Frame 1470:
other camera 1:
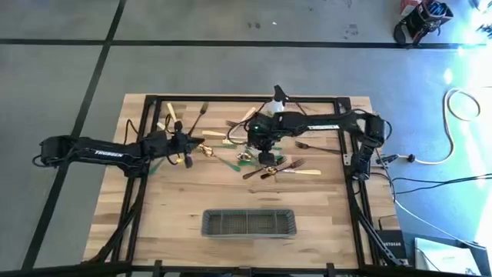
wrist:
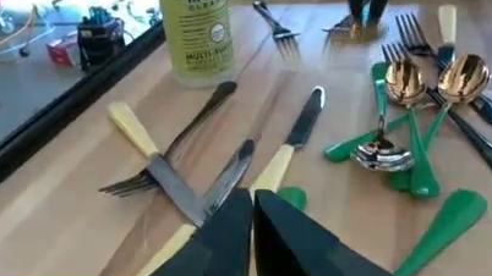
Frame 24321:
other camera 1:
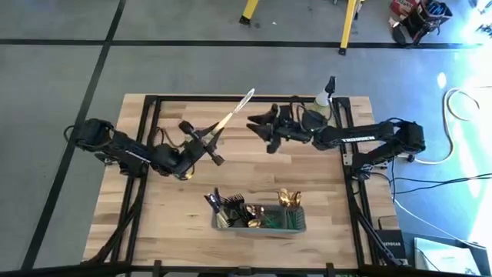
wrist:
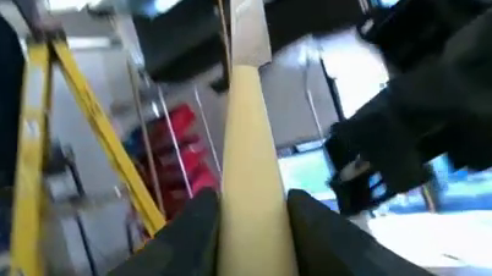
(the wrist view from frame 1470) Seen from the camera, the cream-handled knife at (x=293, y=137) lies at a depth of 13.3 in.
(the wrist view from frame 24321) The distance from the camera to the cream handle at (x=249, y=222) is 3.5 in.
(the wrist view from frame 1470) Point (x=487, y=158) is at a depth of 11.7 in.
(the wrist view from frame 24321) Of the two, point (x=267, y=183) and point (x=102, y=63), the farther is point (x=102, y=63).
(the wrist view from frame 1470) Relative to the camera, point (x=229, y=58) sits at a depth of 17.1 in.
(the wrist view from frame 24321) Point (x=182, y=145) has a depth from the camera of 154.3 in.
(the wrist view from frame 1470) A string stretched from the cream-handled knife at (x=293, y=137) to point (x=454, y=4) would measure 15.2 in.
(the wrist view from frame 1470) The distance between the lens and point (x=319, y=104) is 15.0 in.
